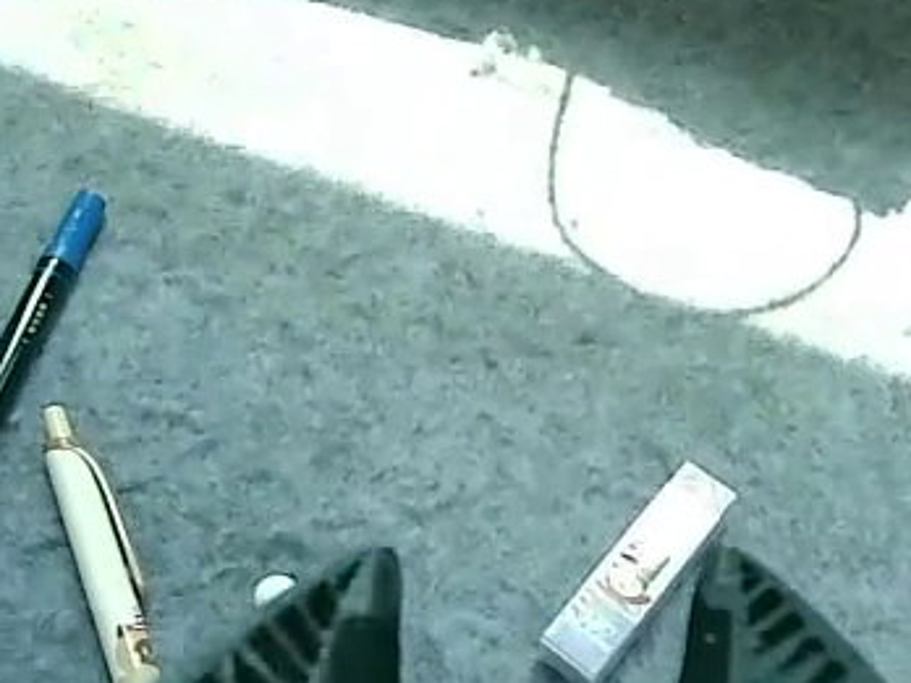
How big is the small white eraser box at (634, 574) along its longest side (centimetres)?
approx. 6.3 cm
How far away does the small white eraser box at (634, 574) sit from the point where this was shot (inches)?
approx. 10.9 in
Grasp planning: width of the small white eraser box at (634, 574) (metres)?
approx. 0.017 m
